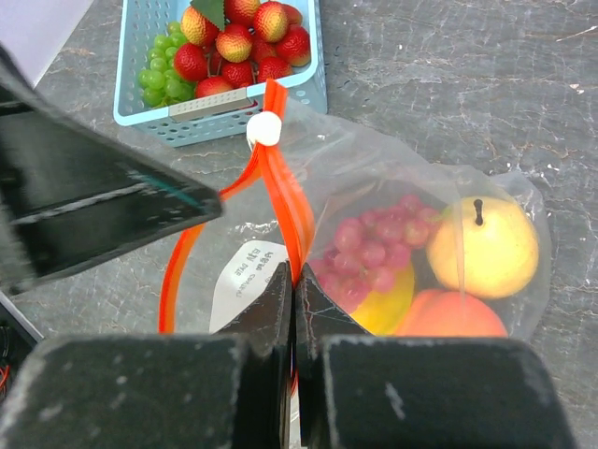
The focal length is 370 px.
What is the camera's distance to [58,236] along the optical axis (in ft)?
0.444

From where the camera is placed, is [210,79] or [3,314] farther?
[3,314]

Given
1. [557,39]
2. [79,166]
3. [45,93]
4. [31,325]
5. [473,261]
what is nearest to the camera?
[79,166]

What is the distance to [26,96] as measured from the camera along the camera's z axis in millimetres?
121

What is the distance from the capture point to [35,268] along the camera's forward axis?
0.422 ft

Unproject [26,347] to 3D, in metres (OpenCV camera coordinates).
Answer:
(-0.312, 0.140, 0.414)

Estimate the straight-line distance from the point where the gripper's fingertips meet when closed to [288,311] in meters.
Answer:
0.054

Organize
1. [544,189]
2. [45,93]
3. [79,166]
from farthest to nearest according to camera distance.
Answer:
[45,93] → [544,189] → [79,166]

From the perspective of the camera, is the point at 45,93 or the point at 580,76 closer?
the point at 580,76

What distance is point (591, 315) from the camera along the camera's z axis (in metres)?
0.277

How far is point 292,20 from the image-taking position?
38.1 centimetres

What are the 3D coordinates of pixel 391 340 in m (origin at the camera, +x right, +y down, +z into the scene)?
(0.009, 0.011, 0.034)

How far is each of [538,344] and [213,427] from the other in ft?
1.077

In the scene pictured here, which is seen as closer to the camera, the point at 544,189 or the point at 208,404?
the point at 208,404

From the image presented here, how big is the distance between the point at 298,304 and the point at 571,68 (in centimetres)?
37.0

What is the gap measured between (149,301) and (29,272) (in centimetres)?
28.1

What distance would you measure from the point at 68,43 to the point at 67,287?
366 mm

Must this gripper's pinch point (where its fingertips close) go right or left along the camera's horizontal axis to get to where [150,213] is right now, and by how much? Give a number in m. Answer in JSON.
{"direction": "left", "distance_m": 0.061}

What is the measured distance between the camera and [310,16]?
0.315 m

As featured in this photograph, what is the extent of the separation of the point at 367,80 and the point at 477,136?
0.407 ft

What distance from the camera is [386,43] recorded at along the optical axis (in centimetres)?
38.4

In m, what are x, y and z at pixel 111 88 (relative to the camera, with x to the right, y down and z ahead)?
(-0.252, -0.184, 0.486)

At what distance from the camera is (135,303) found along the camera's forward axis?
39.5 cm

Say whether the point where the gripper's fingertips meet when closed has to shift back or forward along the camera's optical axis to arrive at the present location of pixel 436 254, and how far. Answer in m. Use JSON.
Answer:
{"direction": "forward", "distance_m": 0.151}

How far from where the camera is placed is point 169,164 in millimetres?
427

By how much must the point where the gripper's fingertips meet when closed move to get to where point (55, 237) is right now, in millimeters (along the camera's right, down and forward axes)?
(-89, -13, -15)

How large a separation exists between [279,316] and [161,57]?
16.00 inches
